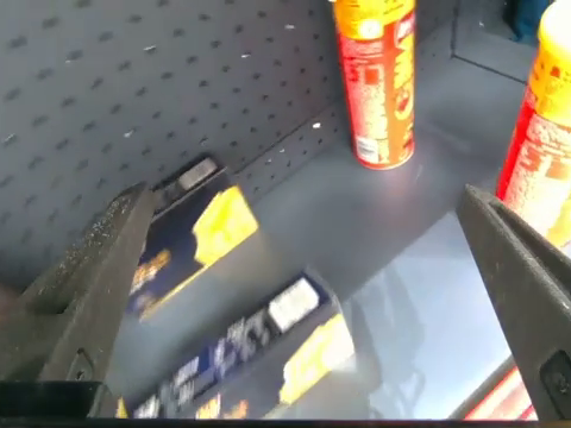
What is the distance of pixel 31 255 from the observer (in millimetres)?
350

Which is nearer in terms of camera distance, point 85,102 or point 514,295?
point 514,295

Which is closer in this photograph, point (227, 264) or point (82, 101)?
point (82, 101)

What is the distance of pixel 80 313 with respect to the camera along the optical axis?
7.5 centimetres

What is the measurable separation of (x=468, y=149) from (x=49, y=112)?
408 millimetres

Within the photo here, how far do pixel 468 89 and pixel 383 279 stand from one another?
275mm

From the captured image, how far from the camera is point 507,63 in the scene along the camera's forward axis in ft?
1.63

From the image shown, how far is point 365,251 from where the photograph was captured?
0.40m

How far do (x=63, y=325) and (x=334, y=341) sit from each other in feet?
0.85

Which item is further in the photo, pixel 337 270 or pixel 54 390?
pixel 337 270

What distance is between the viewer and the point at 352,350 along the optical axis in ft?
1.10

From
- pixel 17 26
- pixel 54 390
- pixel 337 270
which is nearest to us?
pixel 54 390

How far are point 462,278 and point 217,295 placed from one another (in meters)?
0.24

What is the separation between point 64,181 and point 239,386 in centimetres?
22.7

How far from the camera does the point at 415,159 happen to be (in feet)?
1.46

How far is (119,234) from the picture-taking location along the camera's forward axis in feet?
0.32

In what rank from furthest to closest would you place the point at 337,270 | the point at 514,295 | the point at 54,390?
the point at 337,270 → the point at 514,295 → the point at 54,390

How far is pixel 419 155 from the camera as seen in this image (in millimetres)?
447

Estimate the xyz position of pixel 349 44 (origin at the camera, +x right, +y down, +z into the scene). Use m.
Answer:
(0.061, -0.161, 0.372)

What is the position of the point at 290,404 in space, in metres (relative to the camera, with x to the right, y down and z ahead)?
(0.005, 0.163, 0.328)

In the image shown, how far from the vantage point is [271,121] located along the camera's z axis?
0.42 metres

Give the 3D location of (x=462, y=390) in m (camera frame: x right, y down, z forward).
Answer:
(0.138, 0.139, 0.304)

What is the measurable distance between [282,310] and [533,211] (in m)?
0.22
